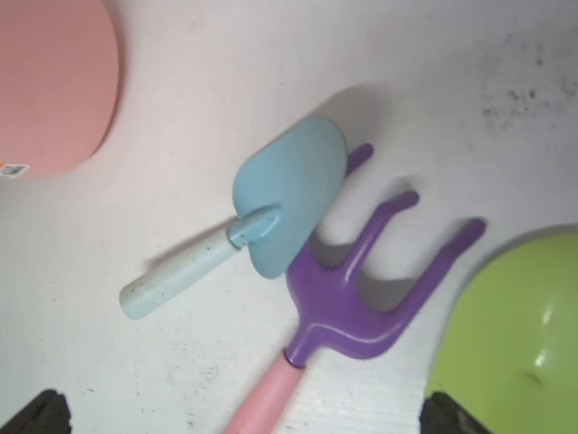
How far forward along the approach axis does the green trowel near (556, 361) sit relative to the gripper's fingertips?
[a] 2.7 cm [b] 5.0 cm
b
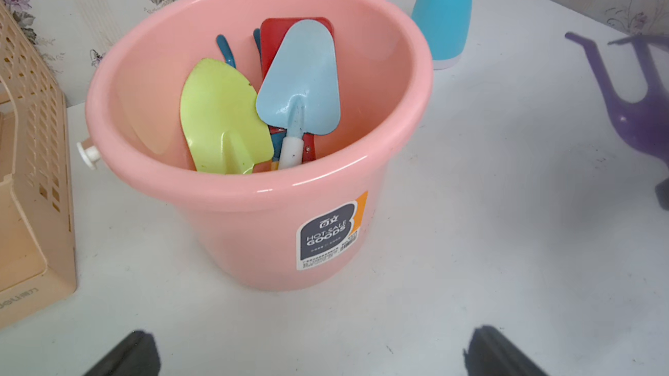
How far forward along the approach axis does the pink bucket near (281, 224) sit relative to the gripper's fingertips?
[a] 9.8 cm [b] 21.6 cm [c] 47.4 cm
a
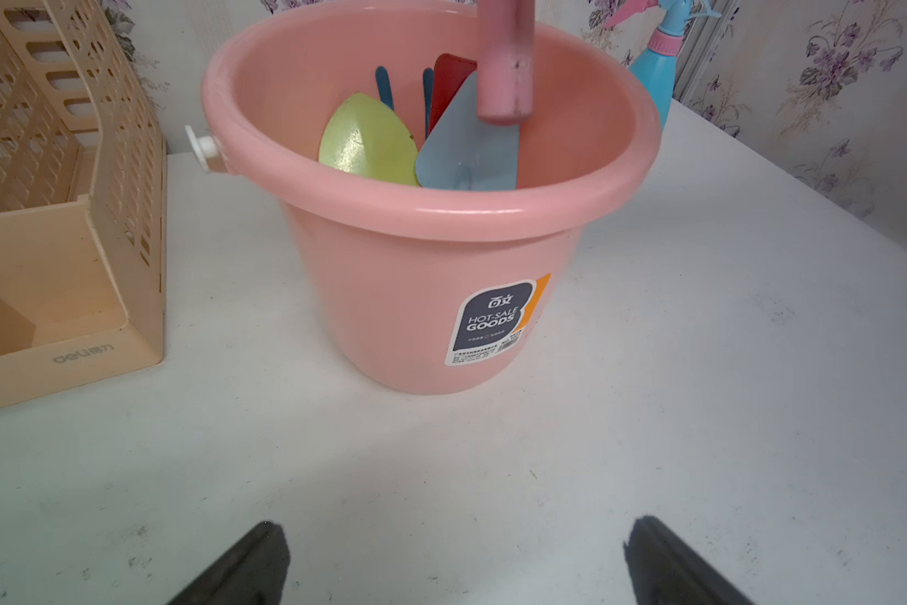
How far forward along the approach axis does the pink bucket near (435, 269) sit relative to the gripper's fingertips?
[a] 16.0 cm [b] 5.0 cm [c] 8.9 cm [d] 28.8 cm
c
